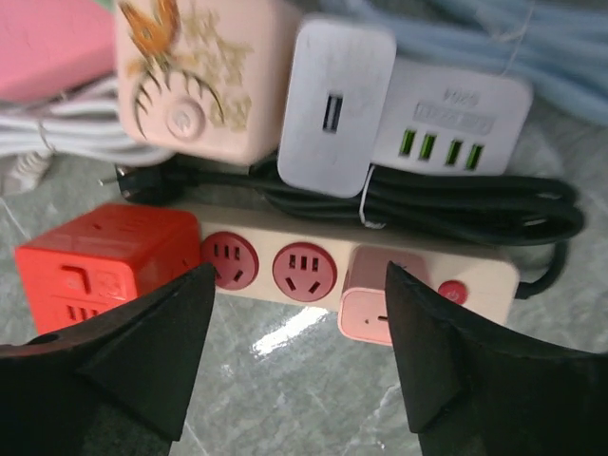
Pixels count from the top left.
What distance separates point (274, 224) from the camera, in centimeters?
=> Roughly 21.1 cm
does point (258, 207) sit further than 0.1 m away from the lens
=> Yep
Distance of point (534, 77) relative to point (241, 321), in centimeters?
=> Roughly 22.5 cm
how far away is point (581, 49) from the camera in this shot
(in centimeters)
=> Roughly 15.3 cm
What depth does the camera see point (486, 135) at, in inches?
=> Roughly 6.6 in
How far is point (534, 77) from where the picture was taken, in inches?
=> Roughly 6.4 in
